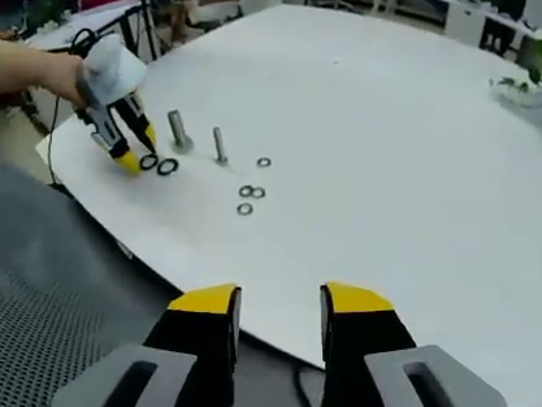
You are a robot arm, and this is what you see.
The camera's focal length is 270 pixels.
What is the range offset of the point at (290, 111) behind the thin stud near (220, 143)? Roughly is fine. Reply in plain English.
The depth gap between the thin stud near (220, 143) and the farther point at (290, 111) is 10 centimetres.
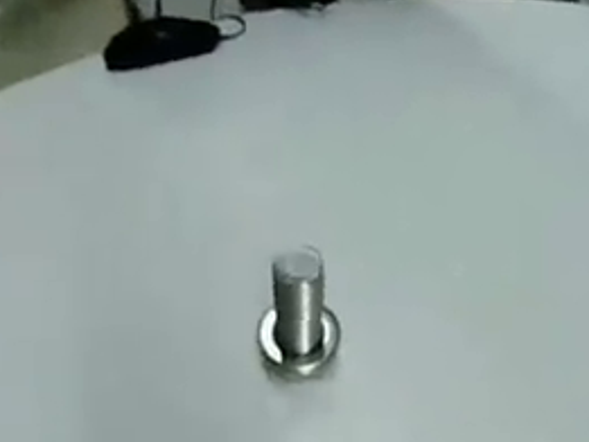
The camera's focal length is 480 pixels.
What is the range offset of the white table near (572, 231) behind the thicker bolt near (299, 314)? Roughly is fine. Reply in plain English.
The depth gap between the thicker bolt near (299, 314) and the farther white table near (572, 231) is 10 centimetres.
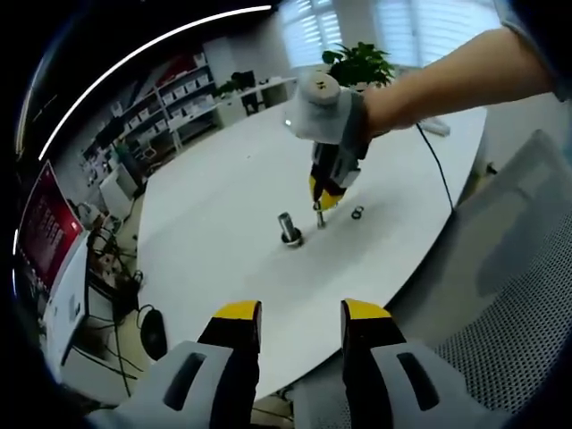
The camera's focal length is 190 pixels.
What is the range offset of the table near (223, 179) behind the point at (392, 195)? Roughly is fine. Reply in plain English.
The depth gap between the point at (392, 195) and the farther table near (223, 179) is 20 centimetres.
